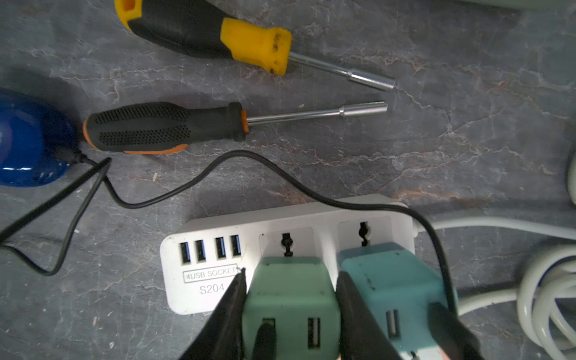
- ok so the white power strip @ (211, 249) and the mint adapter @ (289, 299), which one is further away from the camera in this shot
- The white power strip.
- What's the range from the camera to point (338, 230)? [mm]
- 126 millimeters.
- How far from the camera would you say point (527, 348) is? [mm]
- 166 millimeters.
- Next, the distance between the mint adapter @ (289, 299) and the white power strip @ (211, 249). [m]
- 0.064 meters.
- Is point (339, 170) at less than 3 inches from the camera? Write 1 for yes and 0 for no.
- 0
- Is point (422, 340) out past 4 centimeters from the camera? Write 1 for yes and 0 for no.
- 1
